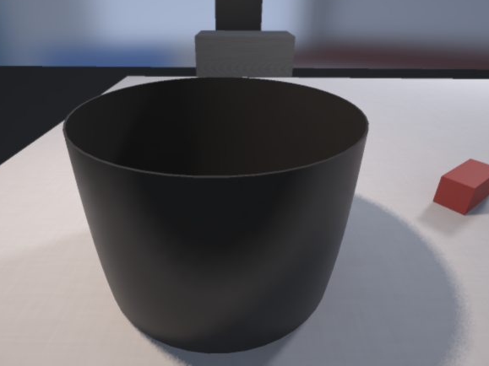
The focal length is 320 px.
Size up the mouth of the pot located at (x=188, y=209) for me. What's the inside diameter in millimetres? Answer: 255
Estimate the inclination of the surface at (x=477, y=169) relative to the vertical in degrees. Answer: 90
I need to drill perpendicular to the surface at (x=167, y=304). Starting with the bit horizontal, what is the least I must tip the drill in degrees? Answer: 3
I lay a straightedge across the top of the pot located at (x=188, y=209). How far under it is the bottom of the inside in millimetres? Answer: 164
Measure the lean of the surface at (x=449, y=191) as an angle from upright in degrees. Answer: 0
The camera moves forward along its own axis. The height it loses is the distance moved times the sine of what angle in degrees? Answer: 31
